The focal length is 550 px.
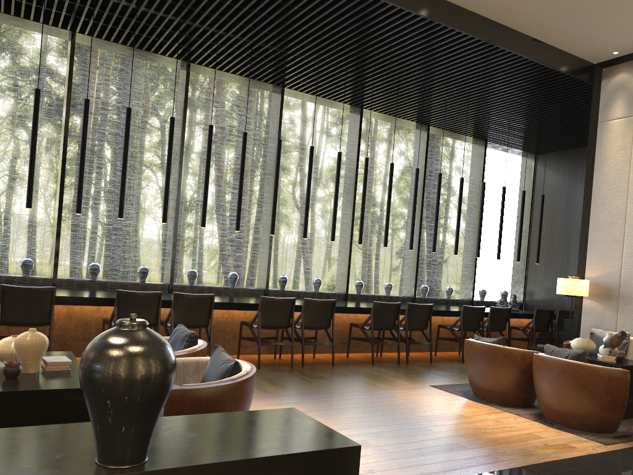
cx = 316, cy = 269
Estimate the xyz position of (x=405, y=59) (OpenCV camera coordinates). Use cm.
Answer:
(113, -268, 696)

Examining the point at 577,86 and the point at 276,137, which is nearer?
the point at 577,86

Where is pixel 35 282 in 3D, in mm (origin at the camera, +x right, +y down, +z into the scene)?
(-3562, 157, 6938)

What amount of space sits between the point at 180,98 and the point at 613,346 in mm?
6348

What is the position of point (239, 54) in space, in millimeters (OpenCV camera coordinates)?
(-1038, -2909, 7380)

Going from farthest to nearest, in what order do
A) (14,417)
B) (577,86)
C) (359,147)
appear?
(359,147) > (577,86) > (14,417)

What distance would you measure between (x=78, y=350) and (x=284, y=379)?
2325 millimetres

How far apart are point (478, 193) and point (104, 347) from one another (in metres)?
10.0

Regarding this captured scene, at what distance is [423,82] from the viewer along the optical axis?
776cm

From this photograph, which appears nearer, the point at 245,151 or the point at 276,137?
the point at 245,151

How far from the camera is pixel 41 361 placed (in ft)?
10.7

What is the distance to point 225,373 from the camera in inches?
122

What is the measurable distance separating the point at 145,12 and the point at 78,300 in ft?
11.2

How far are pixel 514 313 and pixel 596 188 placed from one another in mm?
2711

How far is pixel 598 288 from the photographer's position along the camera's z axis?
23.0ft

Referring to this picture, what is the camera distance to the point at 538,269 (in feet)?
37.1

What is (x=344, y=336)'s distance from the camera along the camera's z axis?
784 centimetres

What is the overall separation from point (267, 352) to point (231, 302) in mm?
1019

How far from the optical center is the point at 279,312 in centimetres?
644

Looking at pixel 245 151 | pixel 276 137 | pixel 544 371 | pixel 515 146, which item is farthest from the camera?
pixel 515 146

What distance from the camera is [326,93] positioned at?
28.2 ft

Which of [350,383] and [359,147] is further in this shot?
[359,147]

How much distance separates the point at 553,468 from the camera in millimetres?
3643
